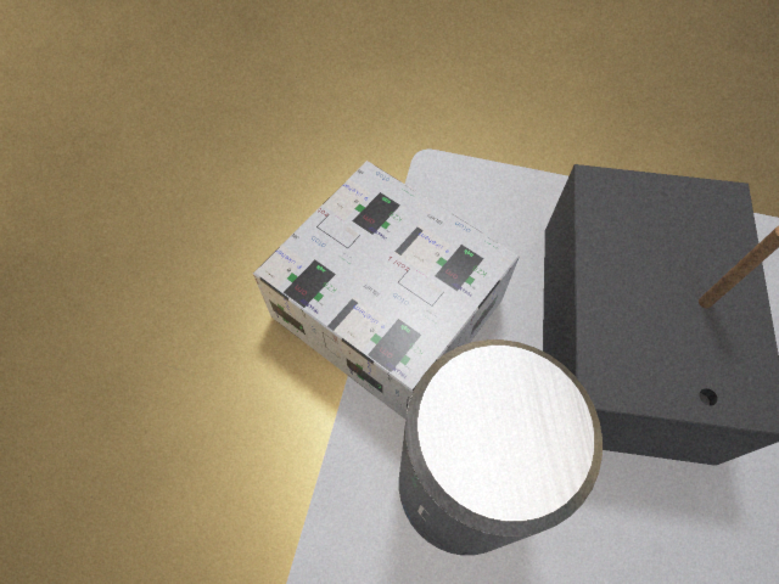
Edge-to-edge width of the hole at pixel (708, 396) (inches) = 0.3 in
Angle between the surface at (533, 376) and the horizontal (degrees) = 0°
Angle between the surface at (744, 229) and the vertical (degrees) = 90°
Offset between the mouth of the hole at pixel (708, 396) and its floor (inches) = 0.3 in
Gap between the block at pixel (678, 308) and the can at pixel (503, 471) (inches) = 0.6 in
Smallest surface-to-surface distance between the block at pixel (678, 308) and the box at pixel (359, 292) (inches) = 1.0 in
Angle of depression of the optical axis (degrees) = 63°
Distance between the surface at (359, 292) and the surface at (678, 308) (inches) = 6.0 in
